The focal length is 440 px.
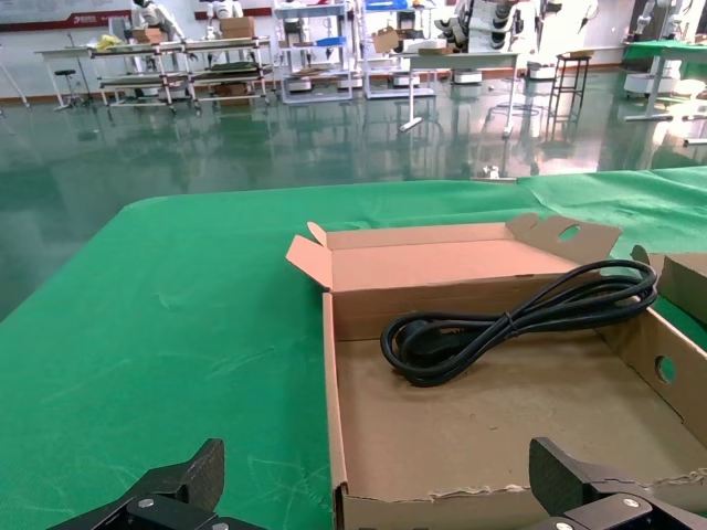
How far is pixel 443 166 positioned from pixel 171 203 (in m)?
2.45

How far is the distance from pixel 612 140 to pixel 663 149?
0.34 meters

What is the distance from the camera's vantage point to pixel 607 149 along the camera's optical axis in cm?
308.6

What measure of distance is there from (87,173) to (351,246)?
11.126 feet

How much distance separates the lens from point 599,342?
1.235ft

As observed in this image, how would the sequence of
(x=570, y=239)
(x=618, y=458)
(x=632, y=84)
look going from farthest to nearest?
(x=632, y=84)
(x=570, y=239)
(x=618, y=458)

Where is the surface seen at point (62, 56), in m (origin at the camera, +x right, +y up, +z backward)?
(-3.090, 2.211, -4.595)

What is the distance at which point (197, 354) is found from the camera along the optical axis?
1.251ft

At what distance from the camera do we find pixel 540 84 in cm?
472.8

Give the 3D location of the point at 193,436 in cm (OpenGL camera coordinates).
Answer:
(-10.7, -11.9, -29.4)

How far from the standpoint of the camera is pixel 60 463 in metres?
0.28

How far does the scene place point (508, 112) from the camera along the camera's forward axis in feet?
13.00

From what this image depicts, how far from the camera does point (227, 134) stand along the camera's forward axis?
3923 millimetres

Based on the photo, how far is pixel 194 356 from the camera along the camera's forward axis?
38.0cm

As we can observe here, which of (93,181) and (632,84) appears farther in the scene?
(632,84)

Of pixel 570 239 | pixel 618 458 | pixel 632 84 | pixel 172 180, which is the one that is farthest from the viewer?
pixel 632 84

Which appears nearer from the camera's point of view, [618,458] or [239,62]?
[618,458]

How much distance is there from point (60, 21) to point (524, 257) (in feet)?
19.57

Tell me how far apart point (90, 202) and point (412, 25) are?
3.16 m

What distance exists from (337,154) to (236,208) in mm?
2678

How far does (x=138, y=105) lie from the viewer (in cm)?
497.5

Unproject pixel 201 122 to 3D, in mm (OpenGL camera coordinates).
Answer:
(-1511, 1431, -4381)

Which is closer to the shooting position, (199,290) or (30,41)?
(199,290)
